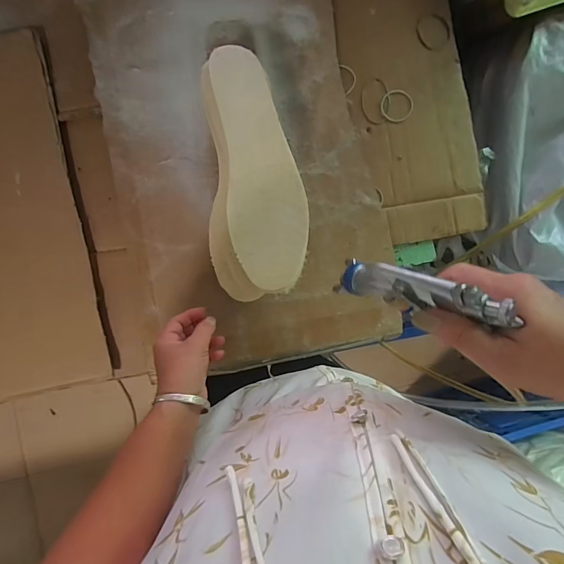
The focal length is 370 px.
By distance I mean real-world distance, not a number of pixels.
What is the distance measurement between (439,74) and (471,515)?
591 mm

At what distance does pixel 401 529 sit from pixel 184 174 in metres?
0.481

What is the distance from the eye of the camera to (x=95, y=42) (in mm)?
514

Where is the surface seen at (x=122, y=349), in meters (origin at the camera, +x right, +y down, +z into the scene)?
(-0.231, 0.097, 0.533)

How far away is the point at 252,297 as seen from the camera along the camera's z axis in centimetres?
50.3

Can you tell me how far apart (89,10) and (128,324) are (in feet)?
1.442

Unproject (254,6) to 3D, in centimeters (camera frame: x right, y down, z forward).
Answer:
(-4.0, -39.7, 53.0)

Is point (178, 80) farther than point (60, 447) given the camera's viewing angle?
No

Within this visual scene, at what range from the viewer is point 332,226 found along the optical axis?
544 millimetres

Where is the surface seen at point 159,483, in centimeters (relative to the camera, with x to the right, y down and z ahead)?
(-11.5, 18.8, 34.4)

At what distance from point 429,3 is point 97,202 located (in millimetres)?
584

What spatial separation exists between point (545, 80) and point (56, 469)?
1709mm

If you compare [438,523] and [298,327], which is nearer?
[438,523]

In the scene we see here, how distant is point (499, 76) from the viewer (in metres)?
0.635

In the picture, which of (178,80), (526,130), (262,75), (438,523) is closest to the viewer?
(438,523)

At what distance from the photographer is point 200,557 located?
0.618ft

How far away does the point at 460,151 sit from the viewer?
56.6 cm

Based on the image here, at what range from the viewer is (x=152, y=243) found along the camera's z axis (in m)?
0.529

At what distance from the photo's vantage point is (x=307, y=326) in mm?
550

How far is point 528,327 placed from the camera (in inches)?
8.92

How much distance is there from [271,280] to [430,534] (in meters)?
0.304

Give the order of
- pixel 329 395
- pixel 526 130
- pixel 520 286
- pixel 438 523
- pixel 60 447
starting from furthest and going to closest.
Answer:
pixel 60 447 → pixel 526 130 → pixel 329 395 → pixel 520 286 → pixel 438 523

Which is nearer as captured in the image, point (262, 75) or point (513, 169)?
point (262, 75)
